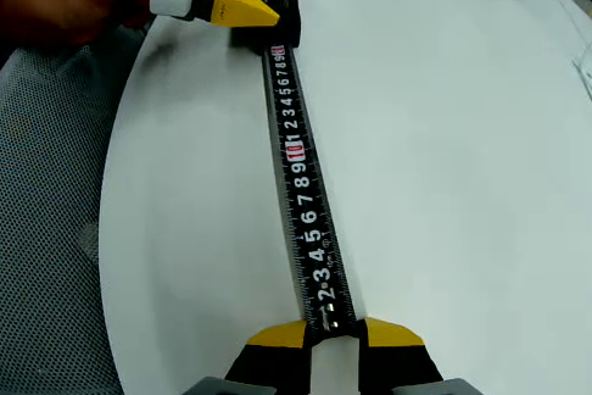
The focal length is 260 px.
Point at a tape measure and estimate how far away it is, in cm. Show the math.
Location: (310, 229)
Opposite edges: (280, 197), (323, 187)
Span in the image = sqrt((323 - 280)^2 + (197 - 187)^2) = 44 px
True span ≈ 2.3 cm
Depth = focal length * true span / span in the image = 260 * 2.3 / 44 = 13.6 cm
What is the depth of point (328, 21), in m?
0.204
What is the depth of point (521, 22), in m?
0.215
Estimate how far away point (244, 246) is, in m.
0.140
